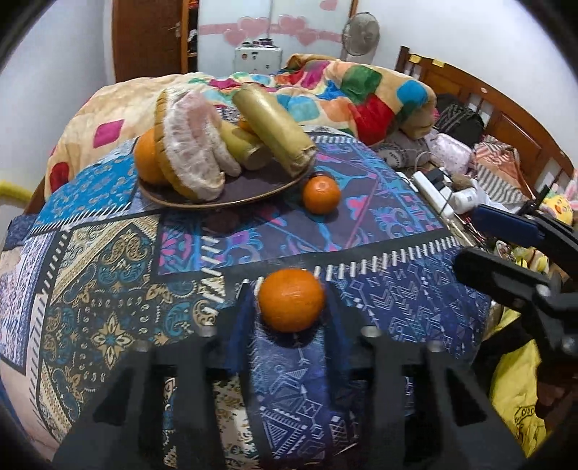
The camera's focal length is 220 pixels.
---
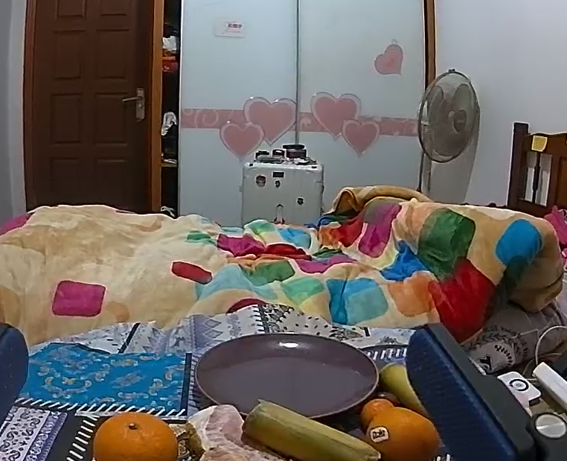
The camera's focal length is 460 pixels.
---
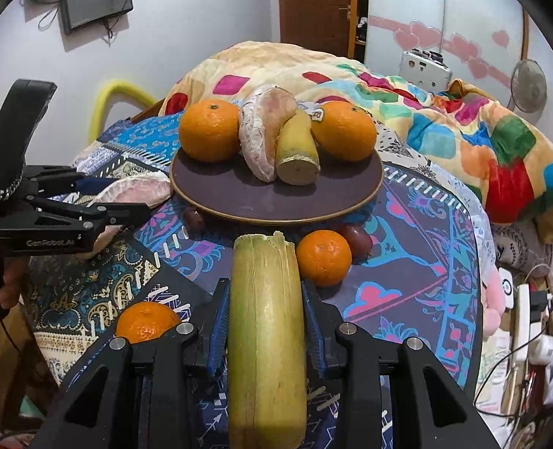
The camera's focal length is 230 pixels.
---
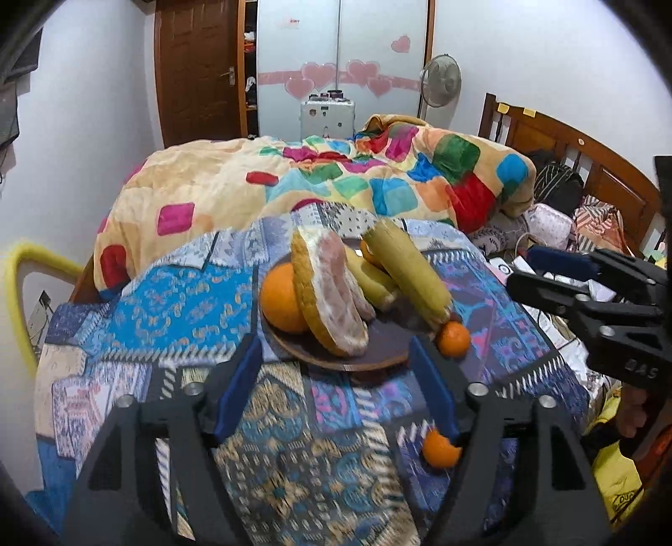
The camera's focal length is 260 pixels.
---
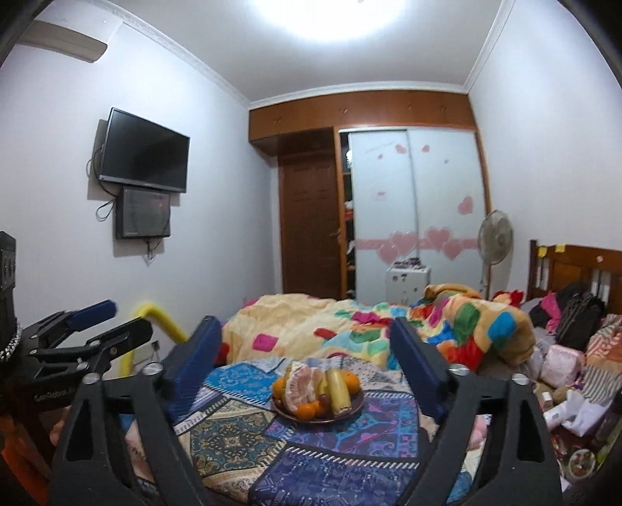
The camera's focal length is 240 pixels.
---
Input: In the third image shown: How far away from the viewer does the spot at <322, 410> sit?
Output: 85 millimetres.
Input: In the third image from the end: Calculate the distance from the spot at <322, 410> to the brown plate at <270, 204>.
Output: The distance is about 141 millimetres.
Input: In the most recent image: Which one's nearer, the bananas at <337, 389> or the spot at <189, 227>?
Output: The bananas at <337, 389> sits closer.
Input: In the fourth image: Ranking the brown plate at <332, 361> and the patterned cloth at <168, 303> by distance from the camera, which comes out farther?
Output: The patterned cloth is the farther one.
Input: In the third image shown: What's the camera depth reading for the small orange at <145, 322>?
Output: The depth is 85 millimetres.
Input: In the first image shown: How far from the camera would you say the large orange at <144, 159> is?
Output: It's about 159 millimetres away.
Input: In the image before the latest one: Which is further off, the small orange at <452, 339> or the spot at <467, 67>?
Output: The spot at <467, 67>, it's more distant.
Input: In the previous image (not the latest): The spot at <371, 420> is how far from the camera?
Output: Maybe 181 millimetres.
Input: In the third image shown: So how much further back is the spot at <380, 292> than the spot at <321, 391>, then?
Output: Approximately 38 millimetres.
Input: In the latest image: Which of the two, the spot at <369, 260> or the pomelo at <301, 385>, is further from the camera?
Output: My answer is the spot at <369, 260>.
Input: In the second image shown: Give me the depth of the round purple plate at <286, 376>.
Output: The camera is 494 millimetres from the round purple plate at <286, 376>.
